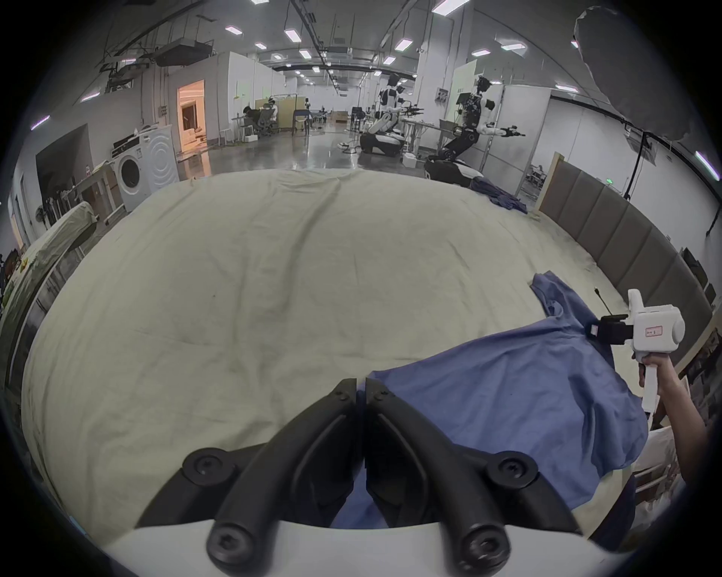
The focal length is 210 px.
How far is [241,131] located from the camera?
4.473 metres

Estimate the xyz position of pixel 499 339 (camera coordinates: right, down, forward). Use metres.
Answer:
(0.190, 0.068, 0.249)

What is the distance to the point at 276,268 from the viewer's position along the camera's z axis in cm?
30.3

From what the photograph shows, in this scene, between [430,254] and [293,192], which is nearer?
[430,254]

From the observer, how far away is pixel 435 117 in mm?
4202

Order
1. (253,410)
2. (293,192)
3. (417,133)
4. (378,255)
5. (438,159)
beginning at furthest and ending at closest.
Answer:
(417,133), (438,159), (293,192), (378,255), (253,410)

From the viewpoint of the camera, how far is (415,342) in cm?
24.1

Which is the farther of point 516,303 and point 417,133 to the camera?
point 417,133

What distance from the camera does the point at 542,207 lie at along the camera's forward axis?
87.6cm

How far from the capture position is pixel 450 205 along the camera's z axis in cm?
60.5

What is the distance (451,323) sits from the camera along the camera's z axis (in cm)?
26.7

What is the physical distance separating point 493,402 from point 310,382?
0.201 metres

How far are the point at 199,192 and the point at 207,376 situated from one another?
2.198ft

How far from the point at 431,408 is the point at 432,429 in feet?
0.466

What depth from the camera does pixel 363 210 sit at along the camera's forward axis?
0.478m

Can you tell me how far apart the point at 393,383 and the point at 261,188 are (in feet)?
2.066

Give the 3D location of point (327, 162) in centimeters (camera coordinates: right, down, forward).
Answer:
(-48.2, -183.9, 271.8)

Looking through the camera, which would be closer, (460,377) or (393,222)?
(460,377)

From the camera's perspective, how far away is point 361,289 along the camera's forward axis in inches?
11.55

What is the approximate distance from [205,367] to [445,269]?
37.6 cm

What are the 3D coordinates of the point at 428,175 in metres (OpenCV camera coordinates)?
(0.838, -1.415, 2.318)

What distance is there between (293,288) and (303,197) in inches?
13.19

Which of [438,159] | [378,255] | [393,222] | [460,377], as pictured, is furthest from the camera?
[438,159]
